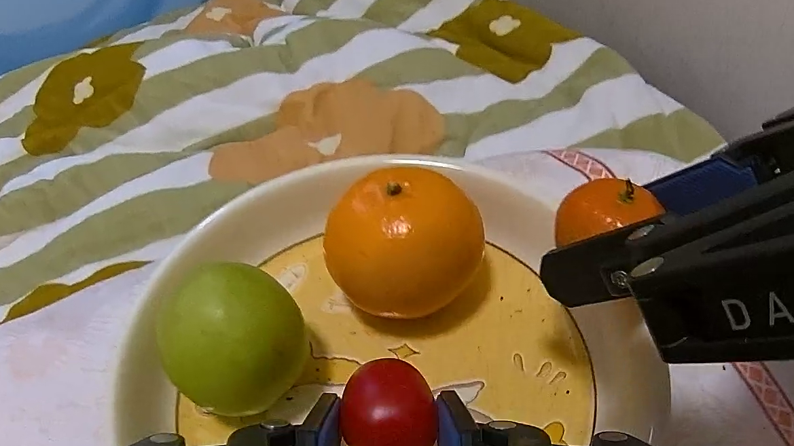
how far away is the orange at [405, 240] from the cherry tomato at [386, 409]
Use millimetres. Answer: The distance is about 63 millimetres.
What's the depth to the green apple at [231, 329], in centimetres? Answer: It's roughly 15.5 centimetres from the lens.
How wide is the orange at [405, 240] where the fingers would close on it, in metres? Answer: Looks like 0.058 metres.
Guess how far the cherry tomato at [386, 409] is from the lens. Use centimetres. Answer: Roughly 13.8 centimetres.
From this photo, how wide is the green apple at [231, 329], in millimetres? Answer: I'd estimate 51 millimetres.
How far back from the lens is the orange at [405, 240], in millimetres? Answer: Around 177 millimetres.
